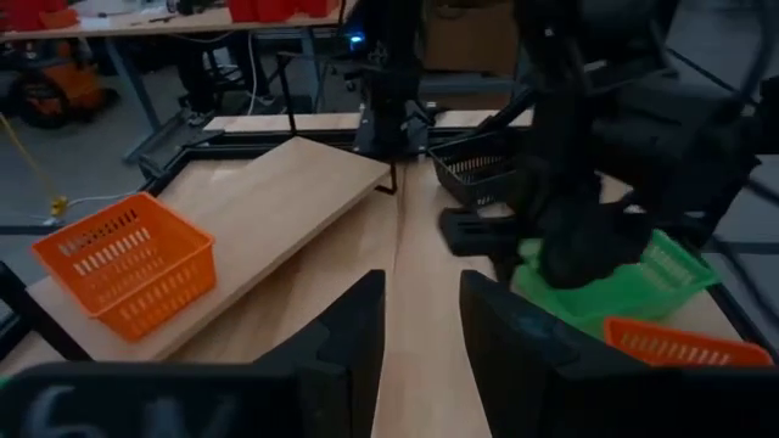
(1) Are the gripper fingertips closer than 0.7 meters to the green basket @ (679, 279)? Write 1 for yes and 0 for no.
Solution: 1
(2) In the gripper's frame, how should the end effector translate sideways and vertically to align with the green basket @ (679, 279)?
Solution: right by 0.273 meters, down by 0.128 meters
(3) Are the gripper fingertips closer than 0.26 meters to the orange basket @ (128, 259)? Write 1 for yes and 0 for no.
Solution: 0
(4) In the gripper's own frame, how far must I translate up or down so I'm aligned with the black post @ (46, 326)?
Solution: down by 0.096 meters
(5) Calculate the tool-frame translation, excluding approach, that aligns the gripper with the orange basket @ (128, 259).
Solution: left by 0.306 meters, down by 0.132 meters
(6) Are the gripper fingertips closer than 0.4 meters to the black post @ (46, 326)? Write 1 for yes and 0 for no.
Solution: 1
